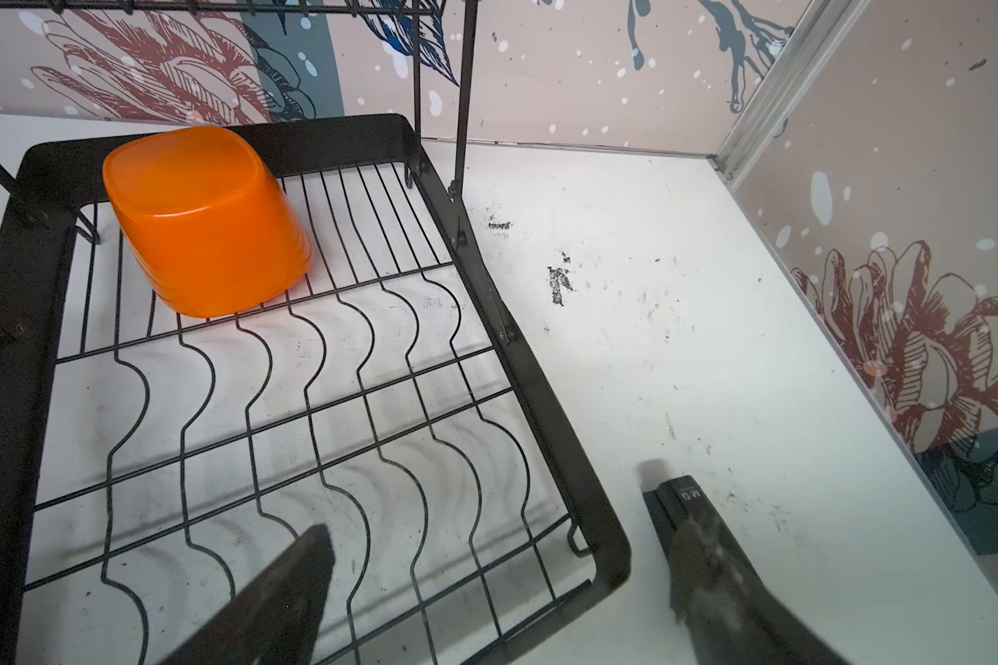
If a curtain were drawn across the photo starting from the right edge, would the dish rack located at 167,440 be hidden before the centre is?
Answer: no
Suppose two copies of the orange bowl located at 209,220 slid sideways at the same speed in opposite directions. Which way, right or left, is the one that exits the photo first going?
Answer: left
